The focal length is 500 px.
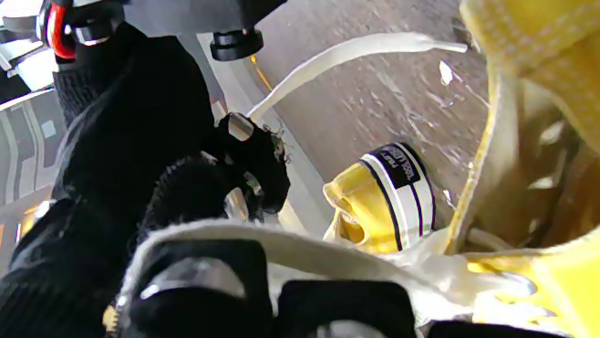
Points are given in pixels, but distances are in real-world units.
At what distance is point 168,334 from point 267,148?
5.66 inches

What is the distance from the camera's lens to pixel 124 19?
0.581ft

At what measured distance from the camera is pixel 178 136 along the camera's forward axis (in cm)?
19.5

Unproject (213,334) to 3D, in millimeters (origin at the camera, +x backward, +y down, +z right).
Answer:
(-86, 30, -15)

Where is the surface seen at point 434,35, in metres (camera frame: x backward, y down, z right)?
(-0.296, -0.074, 0.073)

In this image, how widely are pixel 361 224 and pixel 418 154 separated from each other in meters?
0.065

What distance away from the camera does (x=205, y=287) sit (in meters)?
0.090

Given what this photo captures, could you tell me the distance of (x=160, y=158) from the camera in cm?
18.8

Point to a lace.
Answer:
(216,229)

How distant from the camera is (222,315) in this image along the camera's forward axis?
0.088m

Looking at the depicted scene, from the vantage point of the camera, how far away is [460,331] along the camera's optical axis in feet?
0.310

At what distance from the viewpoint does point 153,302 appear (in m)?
0.087

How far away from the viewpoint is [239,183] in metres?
0.211
